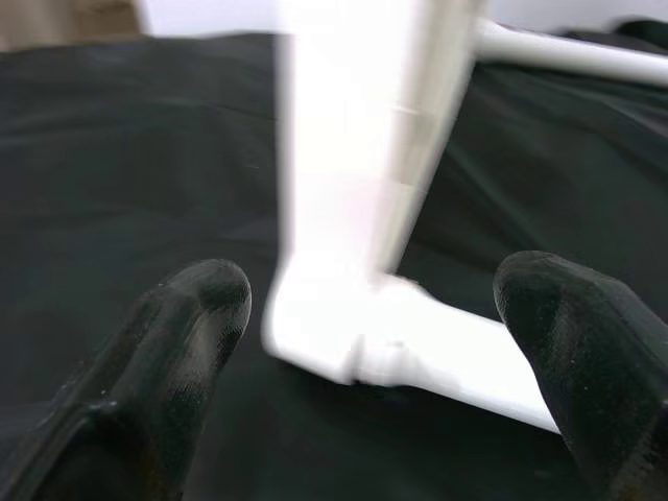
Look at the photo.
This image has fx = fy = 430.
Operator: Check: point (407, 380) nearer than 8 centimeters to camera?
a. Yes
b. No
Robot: b. No
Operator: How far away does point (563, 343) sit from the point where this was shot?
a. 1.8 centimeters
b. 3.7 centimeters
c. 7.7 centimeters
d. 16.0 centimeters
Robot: c. 7.7 centimeters
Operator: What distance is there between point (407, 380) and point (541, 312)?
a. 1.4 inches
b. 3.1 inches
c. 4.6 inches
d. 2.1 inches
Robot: b. 3.1 inches
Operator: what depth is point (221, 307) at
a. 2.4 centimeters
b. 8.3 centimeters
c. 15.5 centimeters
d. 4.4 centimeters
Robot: b. 8.3 centimeters
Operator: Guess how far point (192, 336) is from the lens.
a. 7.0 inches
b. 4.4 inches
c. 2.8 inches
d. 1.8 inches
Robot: c. 2.8 inches
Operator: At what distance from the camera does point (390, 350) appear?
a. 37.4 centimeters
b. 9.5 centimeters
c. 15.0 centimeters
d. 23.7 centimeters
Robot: c. 15.0 centimeters
